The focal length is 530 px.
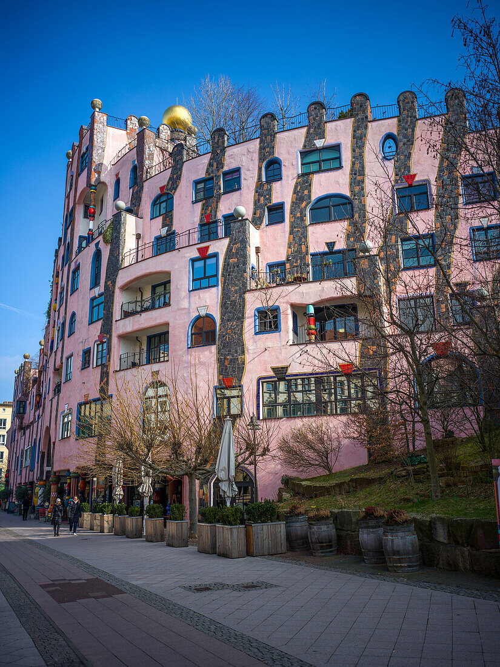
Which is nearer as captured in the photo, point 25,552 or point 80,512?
point 25,552

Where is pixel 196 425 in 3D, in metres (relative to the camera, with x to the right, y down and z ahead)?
(-2.27, 3.93, 22.44)

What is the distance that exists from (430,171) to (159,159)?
1943 cm

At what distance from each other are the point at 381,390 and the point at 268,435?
11649 mm

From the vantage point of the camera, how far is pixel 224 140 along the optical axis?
32.5m

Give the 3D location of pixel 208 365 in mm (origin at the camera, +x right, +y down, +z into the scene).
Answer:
(-2147, 1665, 27109)

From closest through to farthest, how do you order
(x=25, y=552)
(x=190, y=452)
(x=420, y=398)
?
(x=420, y=398) < (x=25, y=552) < (x=190, y=452)

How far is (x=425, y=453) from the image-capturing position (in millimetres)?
18547

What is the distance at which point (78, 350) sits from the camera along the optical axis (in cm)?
3725

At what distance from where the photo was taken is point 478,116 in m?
8.43

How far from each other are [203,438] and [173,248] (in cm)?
1684

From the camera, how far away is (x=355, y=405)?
21062 millimetres

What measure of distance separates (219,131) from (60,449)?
2466cm

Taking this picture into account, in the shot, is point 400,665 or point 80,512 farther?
point 80,512

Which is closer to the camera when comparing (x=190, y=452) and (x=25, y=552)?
(x=25, y=552)

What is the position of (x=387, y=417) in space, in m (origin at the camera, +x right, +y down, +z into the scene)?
(5.25, 3.20, 20.16)

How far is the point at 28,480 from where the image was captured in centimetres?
5297

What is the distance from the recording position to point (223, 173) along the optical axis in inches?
1251

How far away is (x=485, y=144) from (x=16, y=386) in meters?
79.9

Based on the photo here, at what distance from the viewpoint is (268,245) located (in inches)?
1153

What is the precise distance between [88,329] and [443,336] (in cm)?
2864

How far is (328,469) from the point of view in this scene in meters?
22.3

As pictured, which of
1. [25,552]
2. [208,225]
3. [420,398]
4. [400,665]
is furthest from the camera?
[208,225]
